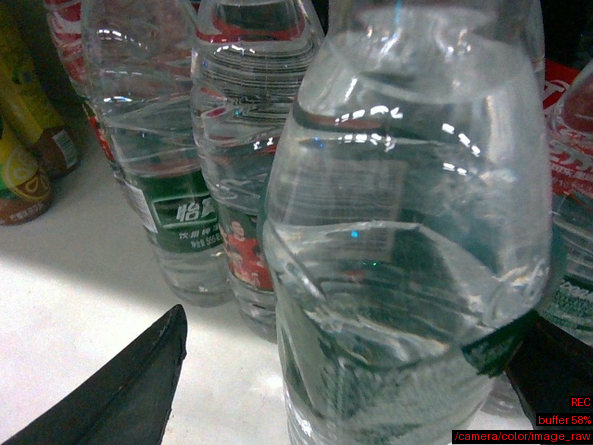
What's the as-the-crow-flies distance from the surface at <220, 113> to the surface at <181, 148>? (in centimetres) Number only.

4.8

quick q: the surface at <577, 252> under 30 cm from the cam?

yes

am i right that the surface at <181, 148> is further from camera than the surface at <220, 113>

yes

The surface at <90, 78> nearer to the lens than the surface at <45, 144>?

yes

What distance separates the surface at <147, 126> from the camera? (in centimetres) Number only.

17.4

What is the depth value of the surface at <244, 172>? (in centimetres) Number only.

15.2

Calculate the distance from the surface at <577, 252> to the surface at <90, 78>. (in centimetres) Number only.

21.3

